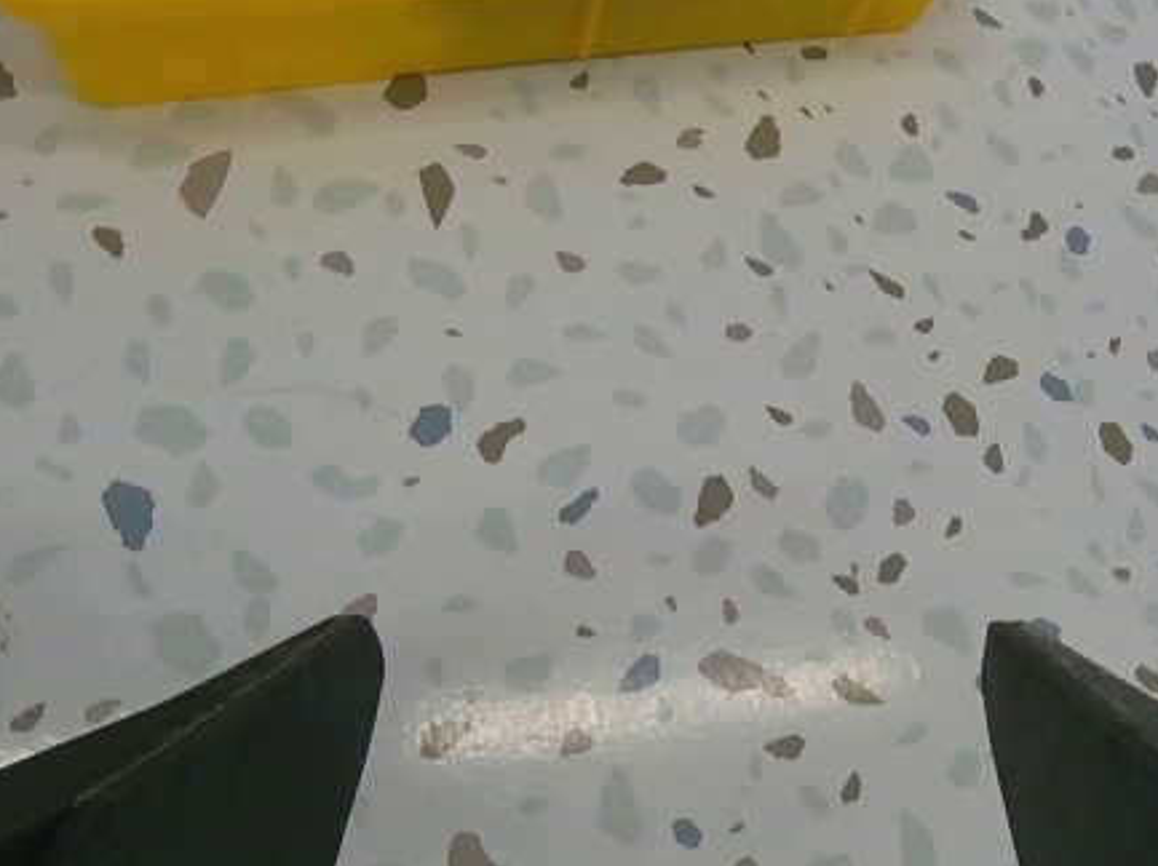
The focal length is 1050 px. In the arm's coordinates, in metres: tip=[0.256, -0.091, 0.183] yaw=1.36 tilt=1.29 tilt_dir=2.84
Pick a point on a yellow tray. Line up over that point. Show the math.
Yellow tray: pixel (159, 12)
Spot straight below the gripper: (525, 803)
Gap right in the picture ≈ -0.130 m
Gap up in the picture ≈ 0.206 m
Picture right, in the arm's axes = (cos(yaw), sin(yaw)) = (cos(1.36), sin(1.36)) = (0.209, 0.978)
Picture up, in the arm's axes = (-sin(yaw), cos(yaw)) = (-0.978, 0.209)
Move = gap right × picture right + gap up × picture up = -0.130 × (0.209, 0.978) + 0.206 × (-0.978, 0.209) = (-0.229, -0.084) m
Target = tip + move = (0.256, -0.091) + (-0.229, -0.084) = (0.027, -0.175) m
Length of the move = √((-0.229)² + (-0.084)²) = 0.244 m
Lined up before the move (within 0.02 m)? 0.244 ≥ 0.02, so no
